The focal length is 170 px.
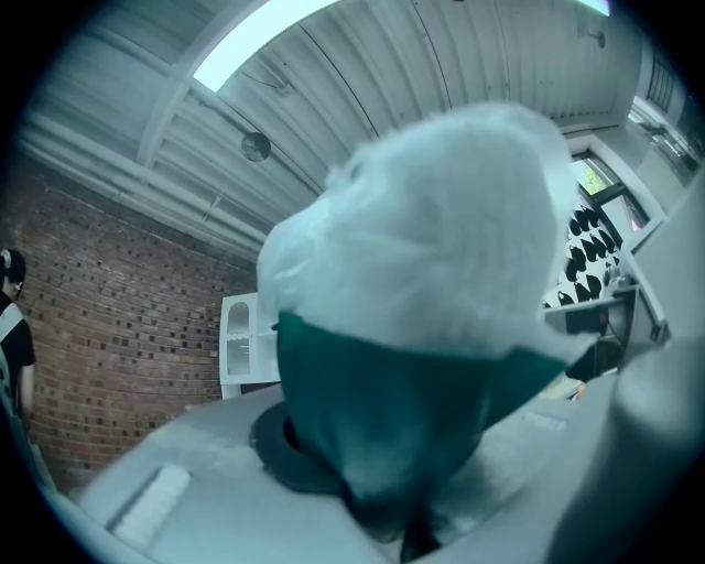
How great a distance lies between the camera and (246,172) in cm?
116.4

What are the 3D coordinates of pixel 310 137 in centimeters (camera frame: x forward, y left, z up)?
(105.0, 36.5, 117.9)

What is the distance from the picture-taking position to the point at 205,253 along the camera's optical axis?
1.25m

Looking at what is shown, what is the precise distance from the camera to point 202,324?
3.410 feet

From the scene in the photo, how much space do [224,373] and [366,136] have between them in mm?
2103

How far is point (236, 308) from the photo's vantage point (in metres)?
1.06

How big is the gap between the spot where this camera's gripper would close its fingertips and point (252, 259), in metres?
2.00

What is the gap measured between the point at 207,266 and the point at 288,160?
3.941ft

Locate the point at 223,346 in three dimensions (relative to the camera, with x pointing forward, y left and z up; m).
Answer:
(0.933, 0.917, -0.431)

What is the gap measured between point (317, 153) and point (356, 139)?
348 mm

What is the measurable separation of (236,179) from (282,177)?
0.43 metres

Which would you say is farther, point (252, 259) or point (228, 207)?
point (252, 259)

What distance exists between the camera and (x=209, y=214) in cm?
102.6

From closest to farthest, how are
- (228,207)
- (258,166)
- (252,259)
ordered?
(258,166) < (228,207) < (252,259)

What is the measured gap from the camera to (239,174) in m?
1.16

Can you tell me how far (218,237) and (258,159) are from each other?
2.923ft

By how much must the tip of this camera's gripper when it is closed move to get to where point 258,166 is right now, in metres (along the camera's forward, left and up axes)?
(1.042, 0.857, 1.080)

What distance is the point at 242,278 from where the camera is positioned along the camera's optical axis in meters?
1.55

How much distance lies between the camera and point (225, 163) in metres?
1.02

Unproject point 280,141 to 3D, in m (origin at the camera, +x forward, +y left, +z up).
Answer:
(1.019, 0.602, 1.142)

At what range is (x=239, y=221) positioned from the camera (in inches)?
47.79

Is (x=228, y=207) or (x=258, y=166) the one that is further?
(x=228, y=207)

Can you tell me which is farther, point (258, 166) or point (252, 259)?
point (252, 259)

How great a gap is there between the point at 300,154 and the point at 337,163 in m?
0.34

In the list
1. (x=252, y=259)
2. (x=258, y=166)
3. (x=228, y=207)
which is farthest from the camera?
(x=252, y=259)
